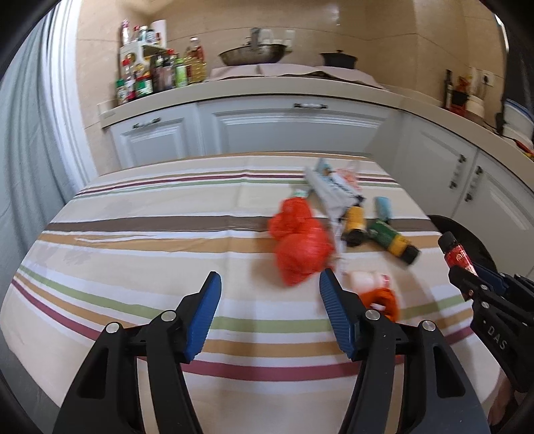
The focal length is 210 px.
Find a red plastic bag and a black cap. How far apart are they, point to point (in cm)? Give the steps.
Red plastic bag: at (303, 250), depth ≈ 16.5 cm
Black cap: at (410, 252), depth ≈ 18.5 cm
Offset across the image ≈ 12.7 cm
Depth offset = 18.5 - 16.5 = 2.0 cm
Distance = sqrt(offset across the image^2 + depth offset^2) = sqrt(12.7^2 + 2.0^2) = 12.9 cm
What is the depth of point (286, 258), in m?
0.166
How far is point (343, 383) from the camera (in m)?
0.110
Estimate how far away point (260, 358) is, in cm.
13.0
